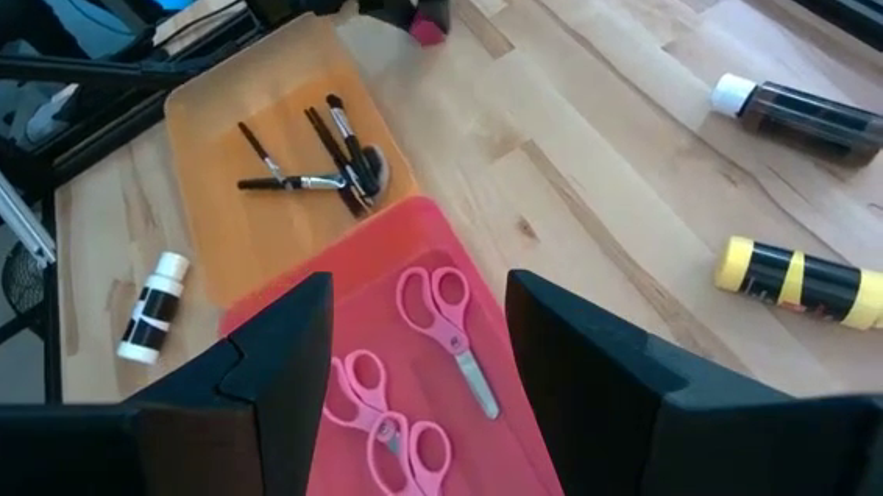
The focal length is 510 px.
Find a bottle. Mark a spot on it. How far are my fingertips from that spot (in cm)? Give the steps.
Where the fingertips would meet: pixel (430, 299), depth: about 10.9 cm
Bottle: pixel (822, 127), depth: about 32.4 cm
Ahead = object depth - fingertip depth = 32.4 - 10.9 = 21.5 cm
Right of the fingertips: about 27.5 cm
Down from the fingertips: about -7.4 cm
Total distance = sqrt(ahead^2 + right^2 + down^2) = sqrt(21.5^2 + 27.5^2 + (-7.4)^2) = 35.7 cm
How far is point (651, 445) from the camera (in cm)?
6.1
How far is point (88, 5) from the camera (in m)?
1.70
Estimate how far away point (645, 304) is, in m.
0.34
